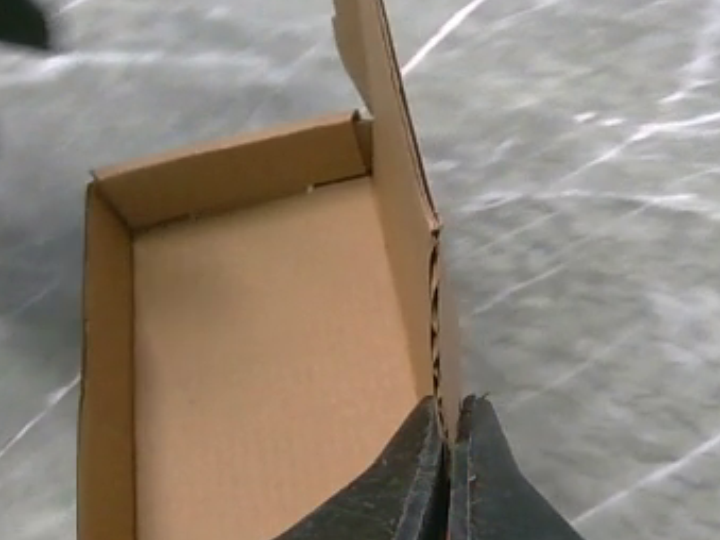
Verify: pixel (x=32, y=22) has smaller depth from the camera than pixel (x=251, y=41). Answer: yes
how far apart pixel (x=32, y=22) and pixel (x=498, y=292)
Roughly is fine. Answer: about 15 cm
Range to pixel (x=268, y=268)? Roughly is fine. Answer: about 26 cm
